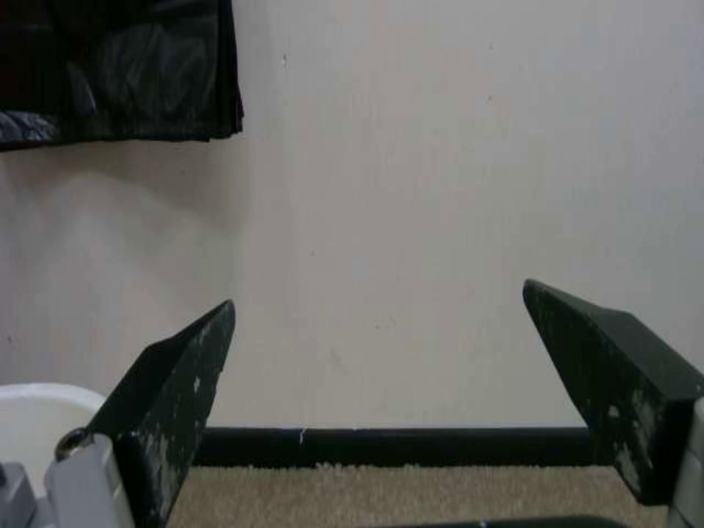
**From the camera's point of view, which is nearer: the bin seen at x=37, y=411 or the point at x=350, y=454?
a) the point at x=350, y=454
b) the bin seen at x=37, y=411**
b

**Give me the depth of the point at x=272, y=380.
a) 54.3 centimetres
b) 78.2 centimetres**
a

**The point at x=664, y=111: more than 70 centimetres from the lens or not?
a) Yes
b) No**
b

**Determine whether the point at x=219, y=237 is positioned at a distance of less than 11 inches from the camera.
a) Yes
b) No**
b

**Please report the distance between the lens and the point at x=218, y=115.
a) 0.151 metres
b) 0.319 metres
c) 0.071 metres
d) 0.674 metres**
b

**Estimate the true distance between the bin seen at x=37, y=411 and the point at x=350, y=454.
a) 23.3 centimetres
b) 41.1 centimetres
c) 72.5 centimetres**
b

